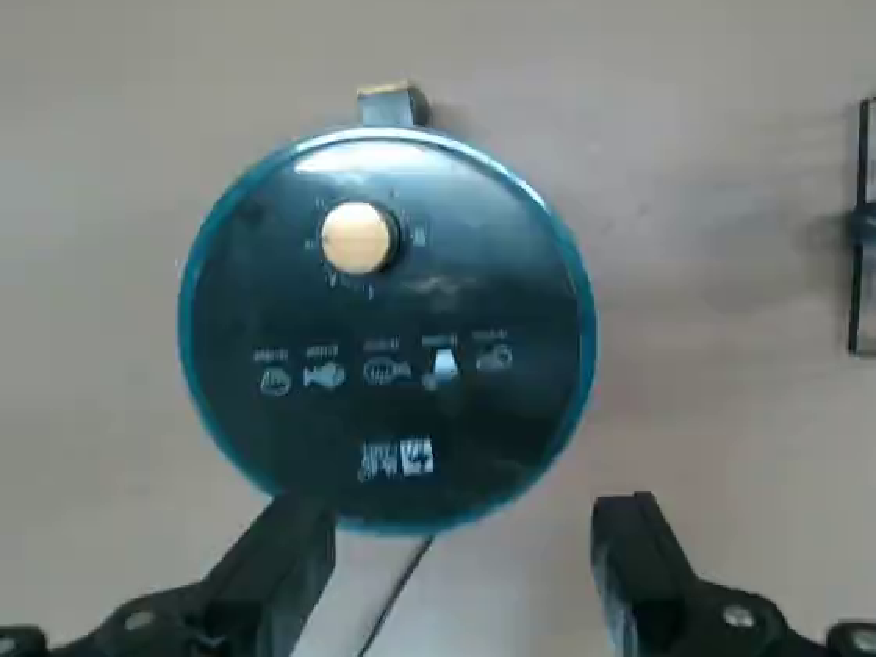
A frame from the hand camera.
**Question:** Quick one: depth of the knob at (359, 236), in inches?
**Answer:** approx. 10.6 inches

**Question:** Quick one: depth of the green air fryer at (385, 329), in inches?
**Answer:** approx. 11.7 inches

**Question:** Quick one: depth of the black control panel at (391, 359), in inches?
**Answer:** approx. 11.8 inches

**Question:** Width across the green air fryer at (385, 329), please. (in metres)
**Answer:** approx. 0.208 metres

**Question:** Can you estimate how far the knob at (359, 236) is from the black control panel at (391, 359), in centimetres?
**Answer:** approx. 6.4 centimetres

